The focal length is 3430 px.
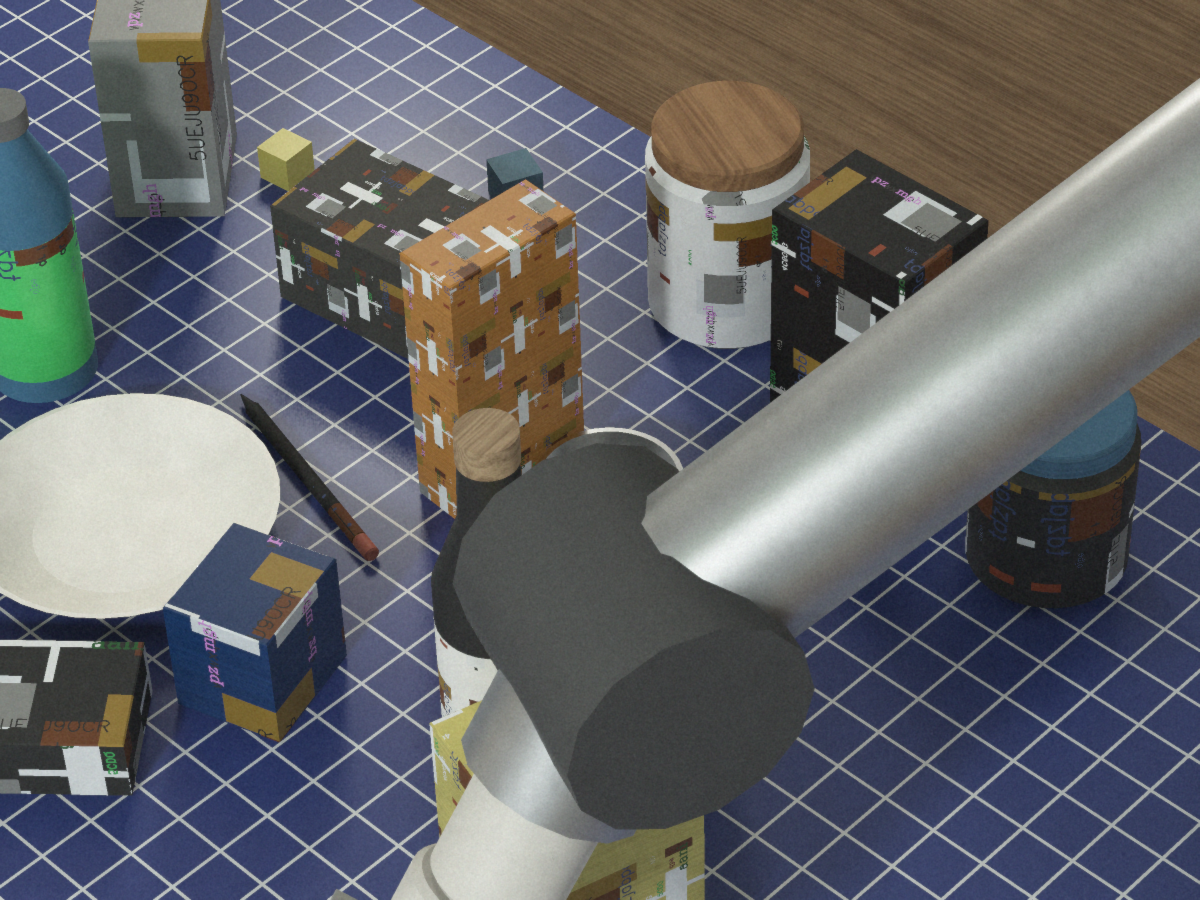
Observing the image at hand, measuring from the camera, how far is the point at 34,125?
206.9 centimetres

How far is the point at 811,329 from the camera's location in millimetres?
1771

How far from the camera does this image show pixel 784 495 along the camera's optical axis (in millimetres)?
1252

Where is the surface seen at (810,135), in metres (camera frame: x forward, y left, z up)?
(3.162, -0.194, 0.290)

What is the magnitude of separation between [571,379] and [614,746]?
57.2 cm

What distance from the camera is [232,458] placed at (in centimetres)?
182.7

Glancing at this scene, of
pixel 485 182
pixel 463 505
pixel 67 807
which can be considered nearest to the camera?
pixel 463 505

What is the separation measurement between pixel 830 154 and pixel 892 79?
128mm

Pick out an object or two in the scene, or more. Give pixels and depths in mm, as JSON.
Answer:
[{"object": "jar", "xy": [719, 208], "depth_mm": 1828}, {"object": "box", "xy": [164, 105], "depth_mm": 1945}]

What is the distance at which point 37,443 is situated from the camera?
6.025 feet

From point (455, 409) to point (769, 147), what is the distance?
231 millimetres

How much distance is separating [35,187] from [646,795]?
66.6 cm

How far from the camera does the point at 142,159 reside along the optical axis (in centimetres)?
197.2

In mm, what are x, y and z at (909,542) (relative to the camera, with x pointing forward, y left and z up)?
(1268, -115, -34)

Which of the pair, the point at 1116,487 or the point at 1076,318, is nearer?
the point at 1076,318

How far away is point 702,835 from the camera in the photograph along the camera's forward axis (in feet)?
5.039

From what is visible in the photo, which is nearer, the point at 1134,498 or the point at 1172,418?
the point at 1134,498

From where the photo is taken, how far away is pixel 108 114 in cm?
195.0
